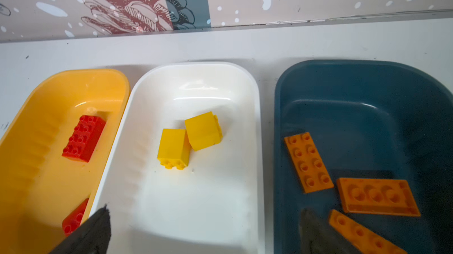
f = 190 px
<question>I need the width of the orange brick located at (308, 163). I need it in inches. Just the number.</question>
<answer>1.2</answer>
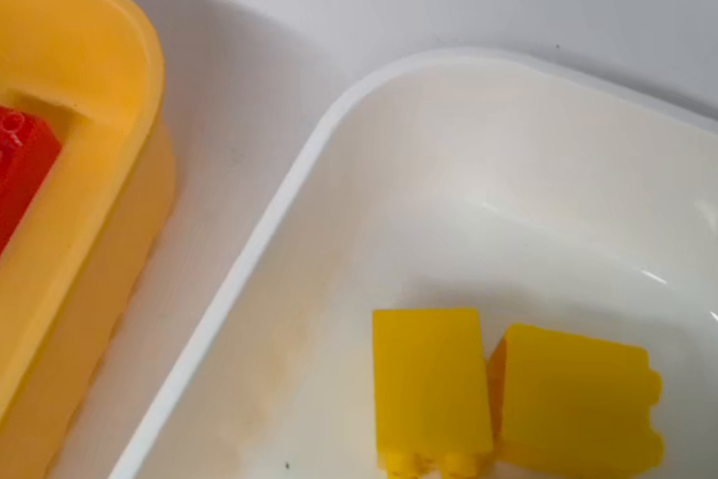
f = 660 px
<question>I need the width of the yellow brick located at (425, 346). I need it in inches. Just the number.</question>
<answer>1.2</answer>
